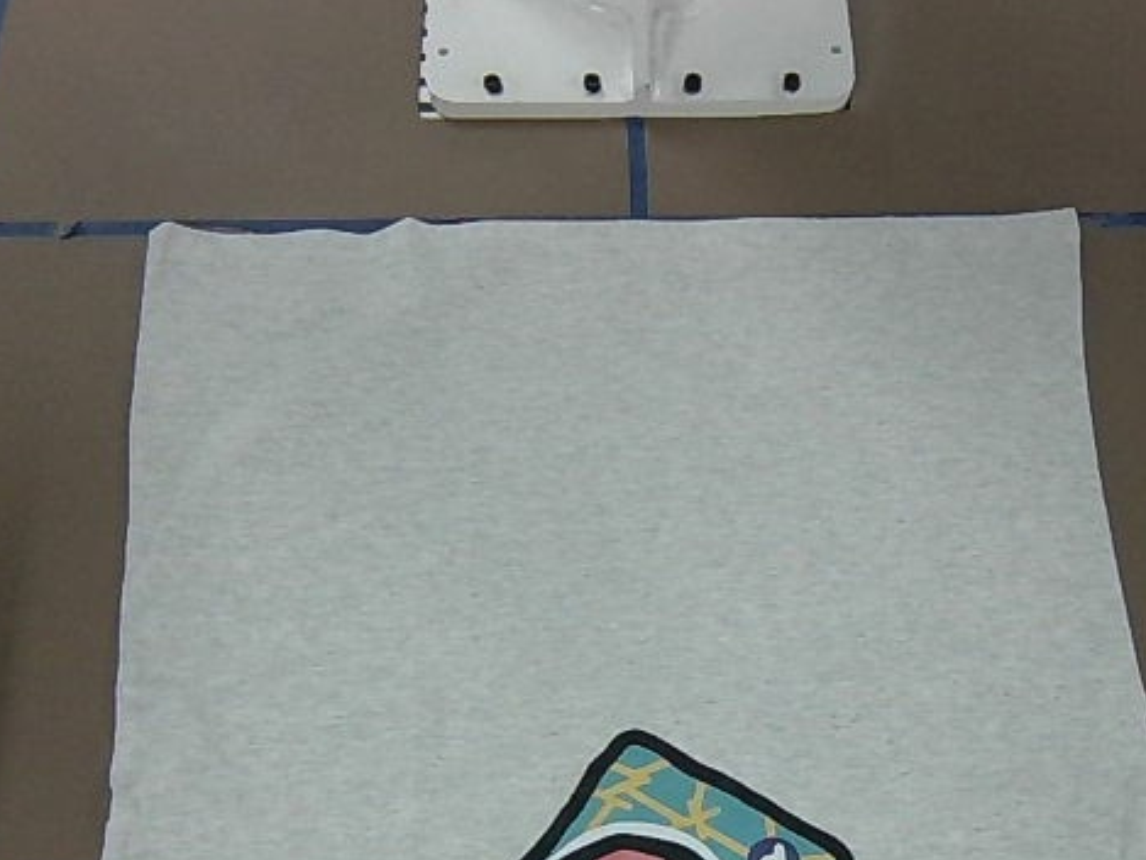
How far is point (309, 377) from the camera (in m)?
0.932
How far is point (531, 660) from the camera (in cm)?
87.5
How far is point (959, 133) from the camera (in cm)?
104.3
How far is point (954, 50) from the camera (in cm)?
106.8
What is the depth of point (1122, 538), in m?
0.922
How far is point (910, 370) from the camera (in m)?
0.962
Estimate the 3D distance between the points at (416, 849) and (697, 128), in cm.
48.2
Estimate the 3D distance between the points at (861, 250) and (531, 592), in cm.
28.9
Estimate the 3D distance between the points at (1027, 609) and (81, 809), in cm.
49.4
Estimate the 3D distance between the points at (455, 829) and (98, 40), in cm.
57.0
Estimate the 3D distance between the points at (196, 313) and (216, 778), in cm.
28.6
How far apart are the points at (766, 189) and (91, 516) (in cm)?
43.1
